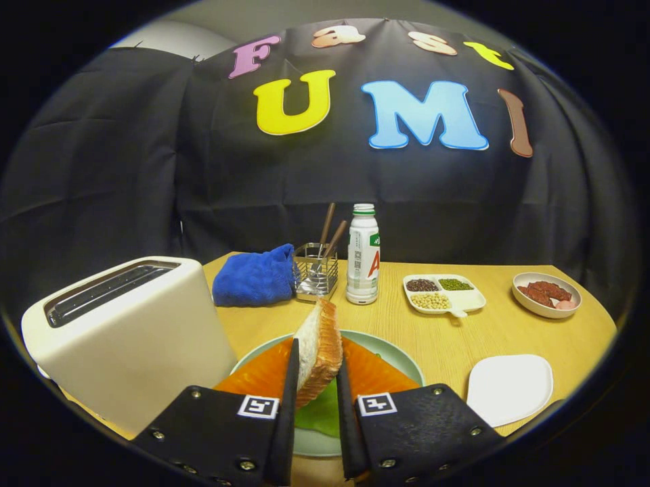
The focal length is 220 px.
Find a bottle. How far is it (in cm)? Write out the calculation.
Position in the image: (363, 253)
Endpoints: (347, 253), (379, 254)
Apparent size = √((379 − 347)² + (254 − 253)²) = 32 px
Real size ≈ 5.8 cm
Distance = focal length × real size / apparent size = 220 × 5.8 / 32 = 39.9 cm
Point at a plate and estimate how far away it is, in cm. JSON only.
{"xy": [398, 352], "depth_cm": 22.7}
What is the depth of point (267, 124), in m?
0.644
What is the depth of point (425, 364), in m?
0.222
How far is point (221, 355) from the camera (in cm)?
19.9
